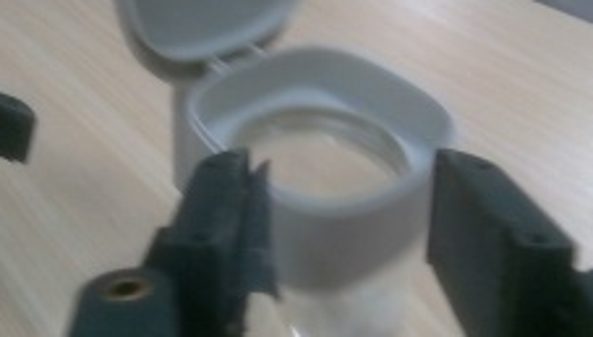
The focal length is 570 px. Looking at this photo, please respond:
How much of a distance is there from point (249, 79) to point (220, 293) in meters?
0.132

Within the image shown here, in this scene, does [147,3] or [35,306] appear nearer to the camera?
[147,3]

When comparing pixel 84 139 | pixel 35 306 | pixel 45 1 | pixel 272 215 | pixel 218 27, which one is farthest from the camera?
pixel 45 1

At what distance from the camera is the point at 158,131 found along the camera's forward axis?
0.330 m

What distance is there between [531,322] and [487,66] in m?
0.378

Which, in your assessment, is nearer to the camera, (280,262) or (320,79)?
(280,262)

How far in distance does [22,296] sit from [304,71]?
151 millimetres

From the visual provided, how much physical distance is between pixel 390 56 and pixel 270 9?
0.230m

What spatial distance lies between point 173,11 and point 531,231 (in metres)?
0.141

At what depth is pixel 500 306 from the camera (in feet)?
0.245

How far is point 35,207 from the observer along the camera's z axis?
276 mm

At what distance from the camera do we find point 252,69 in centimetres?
19.3

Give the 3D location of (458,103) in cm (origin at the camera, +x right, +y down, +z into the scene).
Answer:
(10.7, -4.4, 37.8)

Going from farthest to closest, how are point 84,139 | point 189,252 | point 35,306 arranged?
point 84,139 > point 35,306 > point 189,252

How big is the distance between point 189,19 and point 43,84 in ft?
0.691

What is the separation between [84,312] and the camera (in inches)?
2.42

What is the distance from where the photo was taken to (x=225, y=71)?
7.36 inches

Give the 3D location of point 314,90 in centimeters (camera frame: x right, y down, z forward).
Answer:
(0.7, -2.9, 20.7)

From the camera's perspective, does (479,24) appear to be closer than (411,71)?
No

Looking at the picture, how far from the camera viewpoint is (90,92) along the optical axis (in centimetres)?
35.3

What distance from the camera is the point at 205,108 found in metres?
0.178

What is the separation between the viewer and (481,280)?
0.080m

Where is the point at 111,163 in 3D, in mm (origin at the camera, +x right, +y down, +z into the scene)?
(-100, -3, 305)
